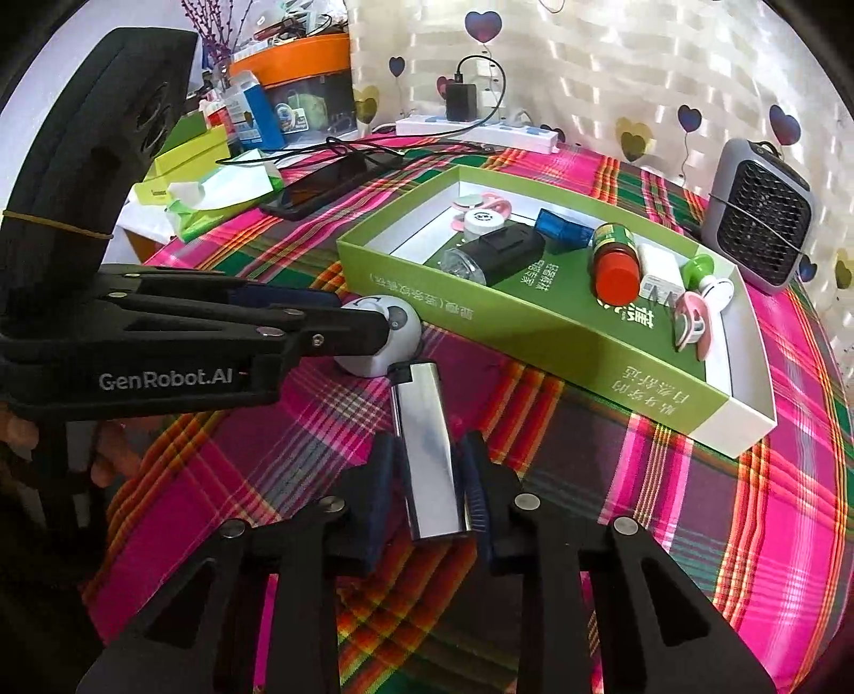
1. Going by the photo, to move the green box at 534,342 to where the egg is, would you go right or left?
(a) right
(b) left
b
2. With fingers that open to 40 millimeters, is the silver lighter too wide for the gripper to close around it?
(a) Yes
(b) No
b
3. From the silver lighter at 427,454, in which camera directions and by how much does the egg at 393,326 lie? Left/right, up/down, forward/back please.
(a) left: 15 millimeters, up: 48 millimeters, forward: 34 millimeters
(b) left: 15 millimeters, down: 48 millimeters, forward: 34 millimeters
a
